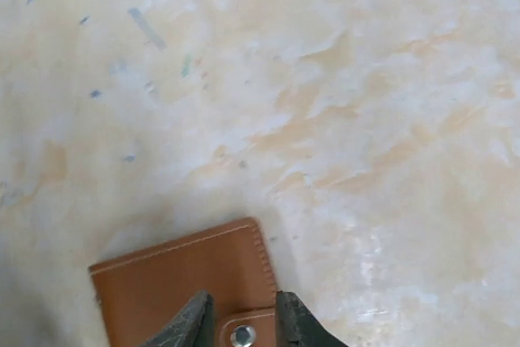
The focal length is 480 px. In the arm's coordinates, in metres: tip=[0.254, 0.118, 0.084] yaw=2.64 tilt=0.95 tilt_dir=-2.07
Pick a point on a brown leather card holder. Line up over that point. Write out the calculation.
Brown leather card holder: at (215, 261)
Spot straight below the gripper: (250, 292)
Gap right in the image ≈ -0.015 m
Gap up in the image ≈ 0.013 m
Image right, in the arm's axes = (cos(yaw), sin(yaw)) = (cos(2.64), sin(2.64)) = (-0.877, 0.481)
Image up, in the arm's axes = (-sin(yaw), cos(yaw)) = (-0.481, -0.877)
Move = gap right · image right + gap up · image up = -0.015 · (-0.877, 0.481) + 0.013 · (-0.481, -0.877) = (0.007, -0.019) m
New position = tip + move = (0.254, 0.118) + (0.007, -0.019) = (0.261, 0.099) m
Length of the move = √(0.007² + (-0.019)²) = 0.02025 m
Lined up before moving (within 0.02 m)? 0.02025 ≥ 0.02, so no
